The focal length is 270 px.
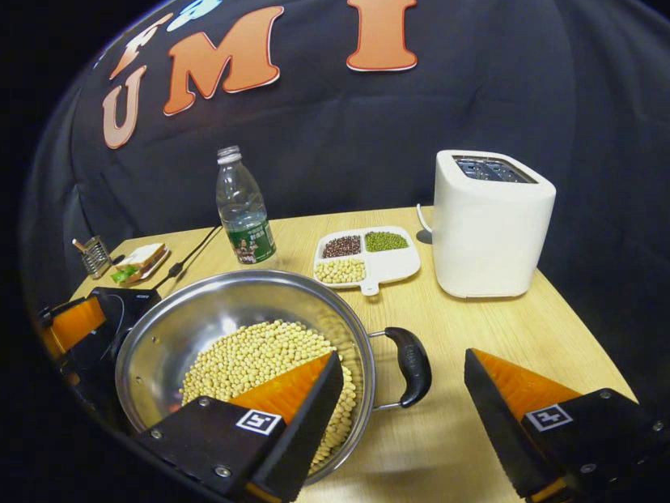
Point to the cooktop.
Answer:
[123,302]

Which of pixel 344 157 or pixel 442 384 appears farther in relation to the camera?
pixel 344 157

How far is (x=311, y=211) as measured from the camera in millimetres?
665

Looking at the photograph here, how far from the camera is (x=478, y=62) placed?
1.275 feet

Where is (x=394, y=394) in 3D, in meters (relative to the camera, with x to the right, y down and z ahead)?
(0.044, 0.146, 0.195)

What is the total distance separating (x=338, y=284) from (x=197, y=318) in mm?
188

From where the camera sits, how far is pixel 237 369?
0.744 ft

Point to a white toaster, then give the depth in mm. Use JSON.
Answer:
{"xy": [492, 222], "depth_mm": 213}

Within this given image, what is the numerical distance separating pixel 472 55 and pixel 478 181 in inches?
20.32

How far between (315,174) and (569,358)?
2.065 ft

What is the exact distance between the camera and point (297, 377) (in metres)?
0.12

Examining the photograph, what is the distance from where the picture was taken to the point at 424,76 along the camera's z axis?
1.441 feet

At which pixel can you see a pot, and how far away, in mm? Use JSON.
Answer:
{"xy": [248, 362], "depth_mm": 235}

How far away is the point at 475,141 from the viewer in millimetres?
506

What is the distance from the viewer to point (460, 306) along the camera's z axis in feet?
0.89

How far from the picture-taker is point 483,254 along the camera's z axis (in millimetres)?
234

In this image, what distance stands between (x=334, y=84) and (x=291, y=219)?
36.8 cm

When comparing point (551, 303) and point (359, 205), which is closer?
point (551, 303)

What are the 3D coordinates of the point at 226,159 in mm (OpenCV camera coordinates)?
(-137, -120, 274)

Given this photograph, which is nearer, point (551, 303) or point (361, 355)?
point (361, 355)
